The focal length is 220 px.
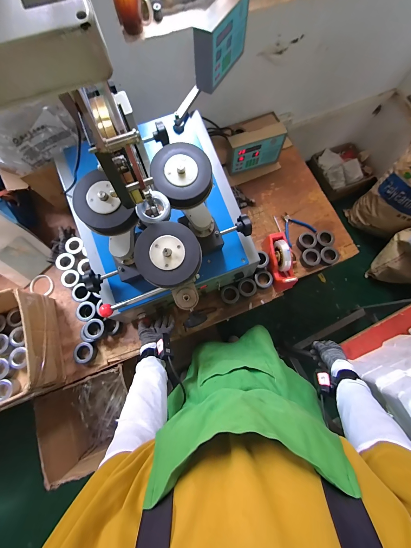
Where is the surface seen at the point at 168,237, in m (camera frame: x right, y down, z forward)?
(-0.076, -0.073, 0.454)

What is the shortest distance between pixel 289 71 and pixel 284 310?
1.229 metres

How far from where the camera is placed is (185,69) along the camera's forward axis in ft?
2.396

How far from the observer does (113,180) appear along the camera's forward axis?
36.5 cm

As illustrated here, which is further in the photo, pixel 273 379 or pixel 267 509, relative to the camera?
pixel 273 379

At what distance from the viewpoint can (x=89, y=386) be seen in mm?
974

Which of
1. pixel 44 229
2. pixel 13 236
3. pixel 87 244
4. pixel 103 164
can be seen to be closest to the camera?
pixel 103 164

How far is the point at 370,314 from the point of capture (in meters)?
1.214

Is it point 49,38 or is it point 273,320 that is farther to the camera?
point 273,320

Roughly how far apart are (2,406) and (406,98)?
2.173 metres

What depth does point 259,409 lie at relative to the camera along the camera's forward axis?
0.967 ft

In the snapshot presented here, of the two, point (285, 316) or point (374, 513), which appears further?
point (285, 316)

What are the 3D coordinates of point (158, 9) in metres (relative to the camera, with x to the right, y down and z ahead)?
(-0.138, -0.787, 0.663)

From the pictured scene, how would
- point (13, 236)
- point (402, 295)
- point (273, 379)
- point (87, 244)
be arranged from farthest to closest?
point (402, 295)
point (13, 236)
point (87, 244)
point (273, 379)

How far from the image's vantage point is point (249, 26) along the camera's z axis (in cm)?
71.8

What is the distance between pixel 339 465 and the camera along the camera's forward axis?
0.732 feet

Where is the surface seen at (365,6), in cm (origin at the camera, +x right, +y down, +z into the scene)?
(56.6, -95.0, 79.1)

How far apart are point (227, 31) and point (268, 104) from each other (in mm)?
477

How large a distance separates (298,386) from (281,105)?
1208 millimetres

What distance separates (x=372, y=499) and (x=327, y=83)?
143.0 centimetres

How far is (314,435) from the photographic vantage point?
10.25 inches

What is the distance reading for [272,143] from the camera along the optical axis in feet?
2.861

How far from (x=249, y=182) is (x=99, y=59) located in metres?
0.910
